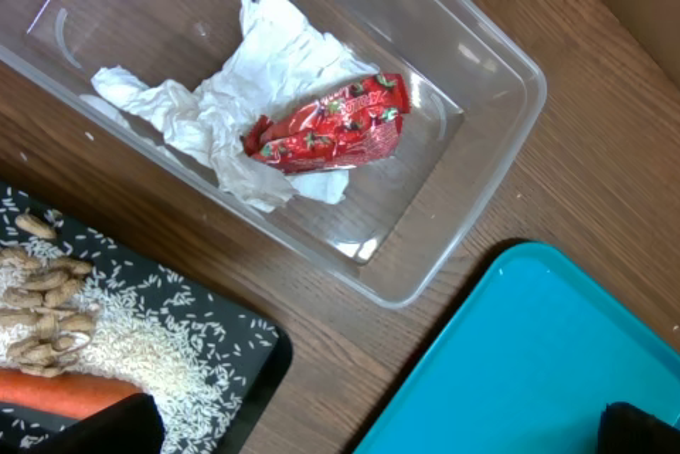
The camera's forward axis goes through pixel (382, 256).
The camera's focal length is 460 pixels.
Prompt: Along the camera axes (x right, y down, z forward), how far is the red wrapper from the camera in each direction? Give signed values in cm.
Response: (-2.8, -8.2, 30.8)

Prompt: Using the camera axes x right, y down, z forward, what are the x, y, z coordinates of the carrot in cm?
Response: (-21.8, 9.8, 32.0)

